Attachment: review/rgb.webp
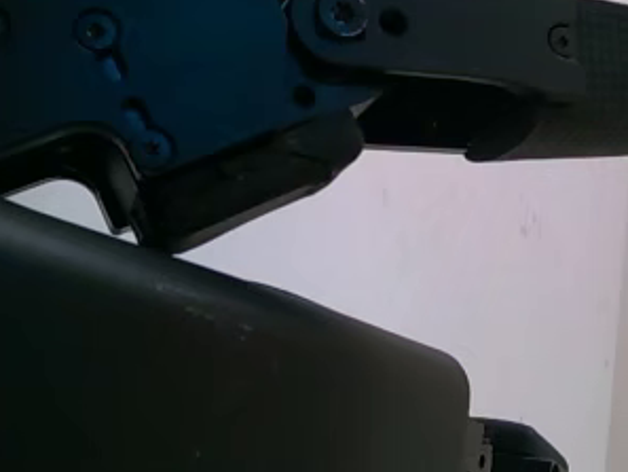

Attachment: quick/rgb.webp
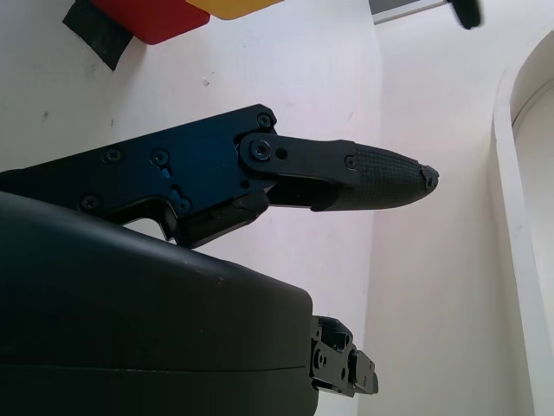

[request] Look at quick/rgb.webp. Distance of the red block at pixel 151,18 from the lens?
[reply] 0.167m
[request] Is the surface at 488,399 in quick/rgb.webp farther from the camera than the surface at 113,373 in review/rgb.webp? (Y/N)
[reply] Y
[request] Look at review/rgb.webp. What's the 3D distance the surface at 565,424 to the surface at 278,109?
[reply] 0.376m
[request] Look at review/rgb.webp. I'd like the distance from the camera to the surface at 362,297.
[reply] 0.285m
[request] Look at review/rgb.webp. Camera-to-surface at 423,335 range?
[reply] 0.315m
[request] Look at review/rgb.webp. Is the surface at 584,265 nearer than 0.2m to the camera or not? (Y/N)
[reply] N
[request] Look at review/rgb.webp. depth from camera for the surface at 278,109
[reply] 0.083m
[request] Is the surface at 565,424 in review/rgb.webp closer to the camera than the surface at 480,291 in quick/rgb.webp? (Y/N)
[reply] Y
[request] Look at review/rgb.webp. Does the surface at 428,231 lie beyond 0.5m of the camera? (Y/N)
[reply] N
